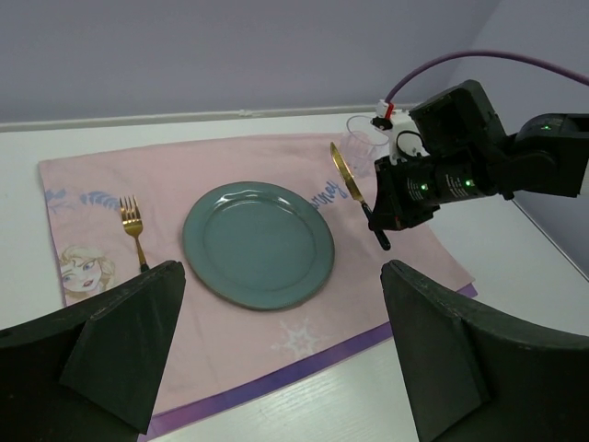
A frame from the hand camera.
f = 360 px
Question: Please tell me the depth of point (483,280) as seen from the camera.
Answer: About 24 inches

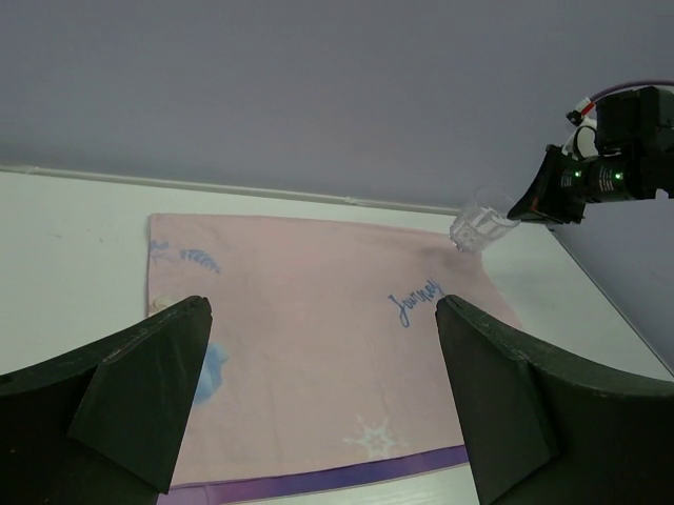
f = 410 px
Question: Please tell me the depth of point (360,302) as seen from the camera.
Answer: About 24 inches

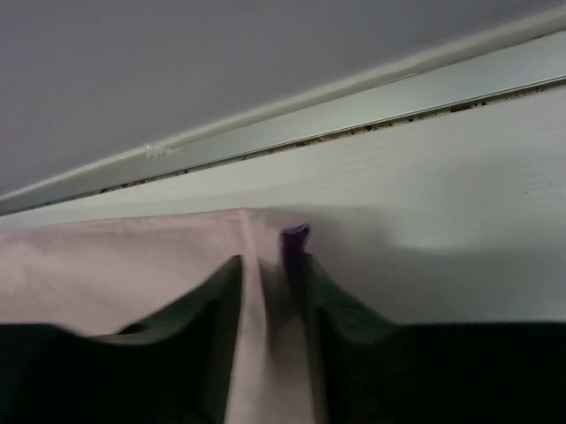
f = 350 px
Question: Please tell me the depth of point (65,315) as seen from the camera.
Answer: About 12 inches

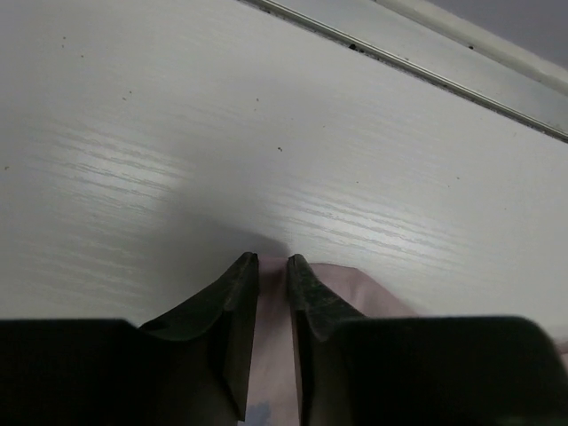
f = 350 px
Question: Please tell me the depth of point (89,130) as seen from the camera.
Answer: About 5 inches

